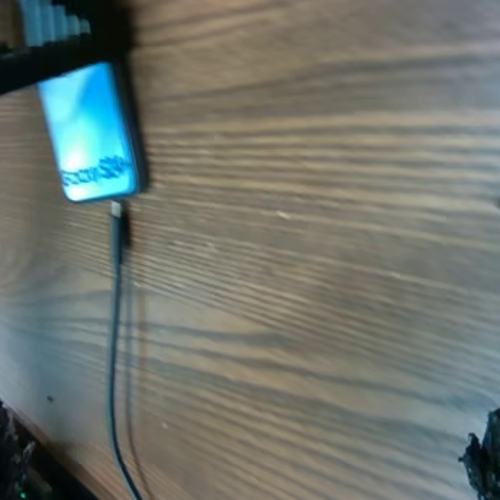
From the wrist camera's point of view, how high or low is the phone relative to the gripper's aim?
0.050 metres up.

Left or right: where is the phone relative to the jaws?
Left.

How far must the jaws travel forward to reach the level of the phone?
0.150 metres.

